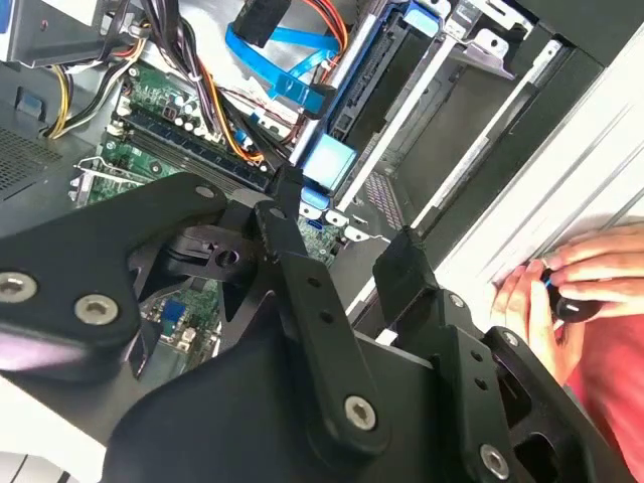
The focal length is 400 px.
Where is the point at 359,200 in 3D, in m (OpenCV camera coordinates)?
(0.027, -0.026, 0.269)

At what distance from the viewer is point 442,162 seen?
0.29 metres

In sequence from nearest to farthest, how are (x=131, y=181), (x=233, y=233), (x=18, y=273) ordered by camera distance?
(x=18, y=273) → (x=233, y=233) → (x=131, y=181)

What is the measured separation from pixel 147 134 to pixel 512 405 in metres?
0.35

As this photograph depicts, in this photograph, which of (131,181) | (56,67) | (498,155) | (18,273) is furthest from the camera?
(131,181)

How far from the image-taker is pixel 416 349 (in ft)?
0.34

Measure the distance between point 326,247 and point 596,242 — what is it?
267mm

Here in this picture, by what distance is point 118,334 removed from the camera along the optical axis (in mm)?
60

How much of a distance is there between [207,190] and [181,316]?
1.255ft

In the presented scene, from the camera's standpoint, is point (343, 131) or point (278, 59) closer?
point (343, 131)

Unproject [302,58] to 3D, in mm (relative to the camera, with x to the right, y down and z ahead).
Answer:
(-15, -155, 340)

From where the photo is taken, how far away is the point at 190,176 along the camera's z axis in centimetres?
10.6

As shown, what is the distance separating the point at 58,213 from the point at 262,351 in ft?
1.22

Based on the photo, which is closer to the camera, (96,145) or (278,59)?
(278,59)

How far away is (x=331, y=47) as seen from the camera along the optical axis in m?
0.25

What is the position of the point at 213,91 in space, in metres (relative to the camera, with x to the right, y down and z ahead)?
(-0.077, -0.107, 0.288)

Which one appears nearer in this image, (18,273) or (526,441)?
(18,273)

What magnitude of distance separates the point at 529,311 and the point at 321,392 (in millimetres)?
418

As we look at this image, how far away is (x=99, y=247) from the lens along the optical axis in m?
0.07

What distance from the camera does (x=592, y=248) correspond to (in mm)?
387

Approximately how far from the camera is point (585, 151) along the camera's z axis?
377 millimetres

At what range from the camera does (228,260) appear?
11.2 cm
